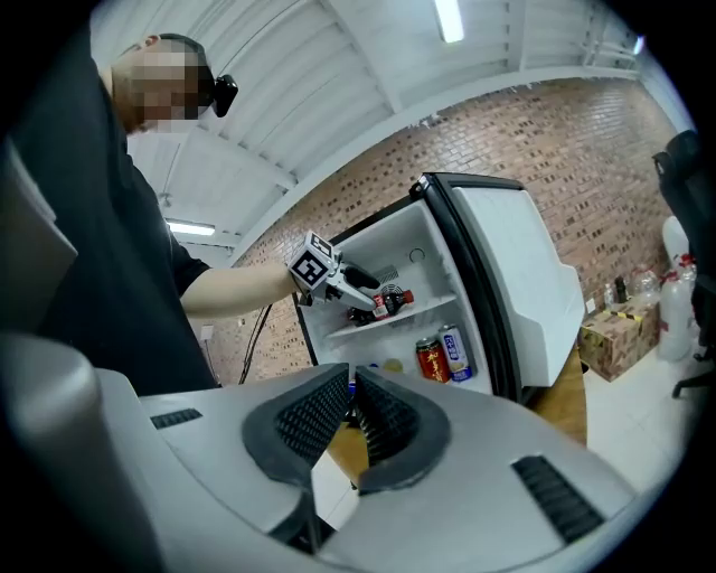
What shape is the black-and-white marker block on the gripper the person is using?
Roughly a cube
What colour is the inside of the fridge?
The inside of the fridge is white.
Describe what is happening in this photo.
A person in dark clothing reaches into an open mini fridge with a hand-held gripper, next to a small bottle on the shelf. Cans stand in the lower part of the fridge, and another gripper's jaws fill the foreground. The room has a brick-patterned wall and a white ceiling with strip lights.
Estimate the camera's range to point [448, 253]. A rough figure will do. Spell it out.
One foot.
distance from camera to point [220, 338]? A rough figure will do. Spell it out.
Ten feet.
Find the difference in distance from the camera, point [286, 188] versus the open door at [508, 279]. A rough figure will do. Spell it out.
Six feet.
